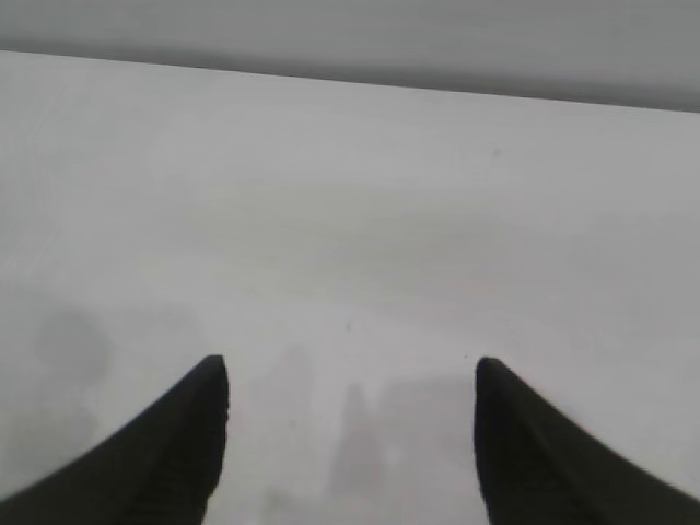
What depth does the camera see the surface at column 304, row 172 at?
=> The camera is 31.0 cm from the surface at column 304, row 172.
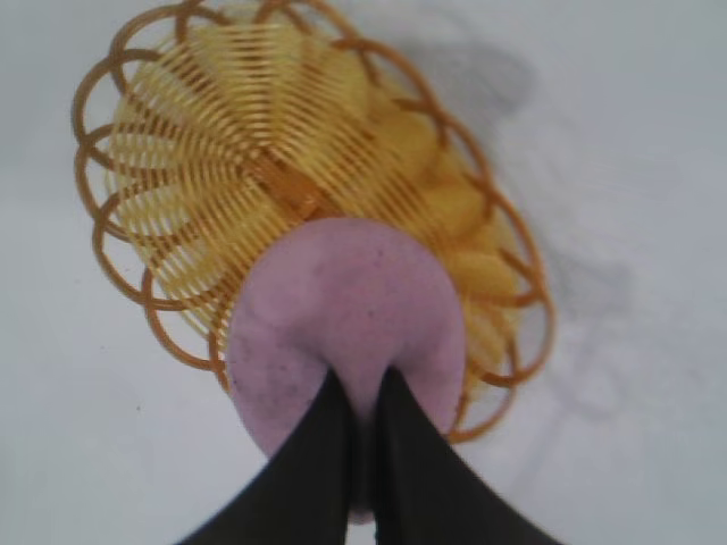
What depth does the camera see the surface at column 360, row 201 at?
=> The camera is 21.1 cm from the surface at column 360, row 201.
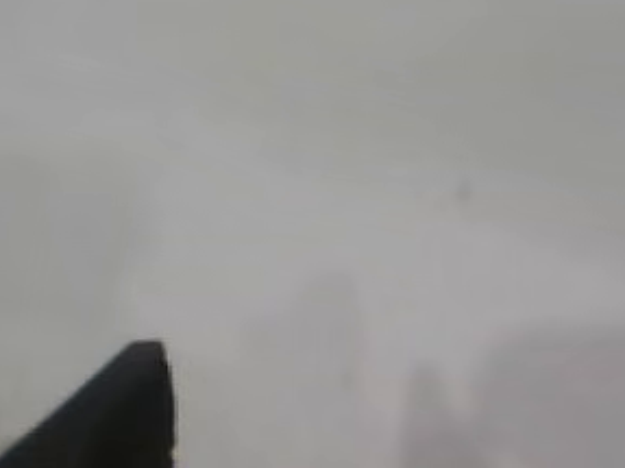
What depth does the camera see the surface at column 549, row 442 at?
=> The camera is 24.1 cm from the surface at column 549, row 442.
